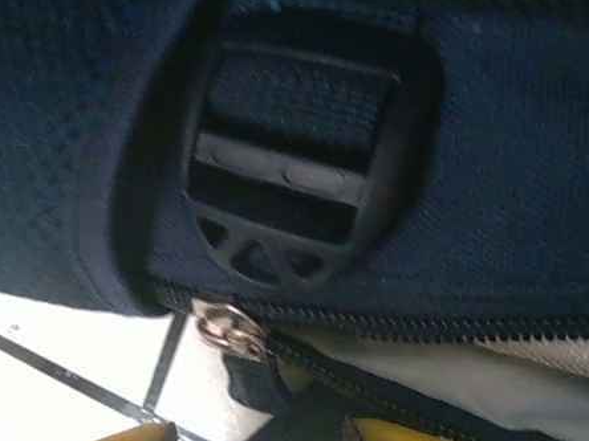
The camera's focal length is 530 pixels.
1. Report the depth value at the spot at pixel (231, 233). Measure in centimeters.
7.7 centimeters.
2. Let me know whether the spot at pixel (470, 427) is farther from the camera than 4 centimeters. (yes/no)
Yes.
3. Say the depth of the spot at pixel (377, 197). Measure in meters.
0.070 meters.
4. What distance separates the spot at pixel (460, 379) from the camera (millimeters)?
91 millimeters.
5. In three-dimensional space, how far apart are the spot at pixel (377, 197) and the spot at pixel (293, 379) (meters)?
0.058 meters.
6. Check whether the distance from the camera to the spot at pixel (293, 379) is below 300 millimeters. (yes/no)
Yes.
